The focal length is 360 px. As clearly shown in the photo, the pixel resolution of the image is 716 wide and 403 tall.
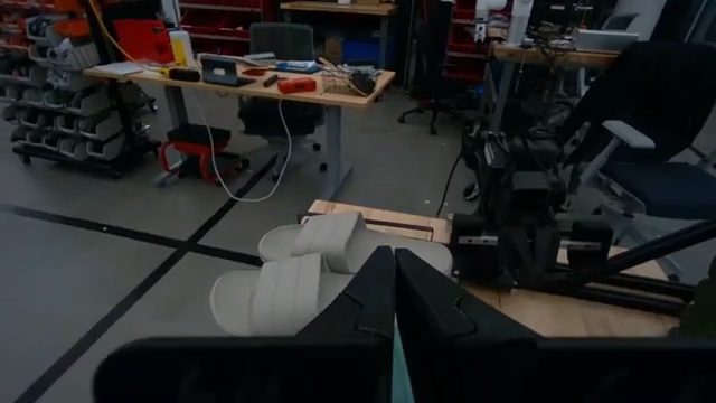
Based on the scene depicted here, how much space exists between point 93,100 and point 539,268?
9.538 ft

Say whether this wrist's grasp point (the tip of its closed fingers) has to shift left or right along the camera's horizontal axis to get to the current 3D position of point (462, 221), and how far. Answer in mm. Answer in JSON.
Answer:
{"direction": "right", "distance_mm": 128}

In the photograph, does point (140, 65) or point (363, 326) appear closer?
point (363, 326)

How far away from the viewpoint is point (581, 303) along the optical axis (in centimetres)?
65.1

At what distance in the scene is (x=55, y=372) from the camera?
4.485 feet

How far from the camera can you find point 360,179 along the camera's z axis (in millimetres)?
2717

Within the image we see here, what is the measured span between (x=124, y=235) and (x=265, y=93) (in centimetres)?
116.4

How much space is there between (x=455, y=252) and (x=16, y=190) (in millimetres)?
3109

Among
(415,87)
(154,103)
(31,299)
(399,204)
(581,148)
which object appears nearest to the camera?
(31,299)

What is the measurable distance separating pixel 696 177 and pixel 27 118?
13.472ft

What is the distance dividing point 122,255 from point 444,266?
2029mm

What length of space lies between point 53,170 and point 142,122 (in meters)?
0.723

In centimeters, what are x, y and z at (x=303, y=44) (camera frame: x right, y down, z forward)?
(-39.8, -113.0, 254.2)

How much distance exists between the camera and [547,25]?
2539 mm

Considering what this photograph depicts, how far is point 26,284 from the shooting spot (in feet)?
5.669

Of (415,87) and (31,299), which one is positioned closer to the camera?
(31,299)

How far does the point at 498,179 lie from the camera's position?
20.53 inches

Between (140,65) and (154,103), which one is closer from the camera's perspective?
(140,65)

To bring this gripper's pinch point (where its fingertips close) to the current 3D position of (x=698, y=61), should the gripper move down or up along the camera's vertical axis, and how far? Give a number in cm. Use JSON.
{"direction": "up", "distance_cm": 68.6}

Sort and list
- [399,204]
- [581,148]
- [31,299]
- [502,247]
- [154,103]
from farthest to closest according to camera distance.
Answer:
1. [154,103]
2. [399,204]
3. [581,148]
4. [31,299]
5. [502,247]

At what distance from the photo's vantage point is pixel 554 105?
3112mm

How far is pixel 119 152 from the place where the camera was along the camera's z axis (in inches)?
102.93

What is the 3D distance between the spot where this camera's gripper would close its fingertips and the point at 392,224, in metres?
0.722

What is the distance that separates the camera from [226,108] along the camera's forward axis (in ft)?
11.658

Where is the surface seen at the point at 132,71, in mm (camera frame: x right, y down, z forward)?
(-1378, -808, 2169)

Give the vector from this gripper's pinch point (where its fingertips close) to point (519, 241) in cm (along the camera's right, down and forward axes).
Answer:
(18.7, 2.6, 33.7)

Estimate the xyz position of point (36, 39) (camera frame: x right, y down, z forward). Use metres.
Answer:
(-1.912, -0.973, 2.118)
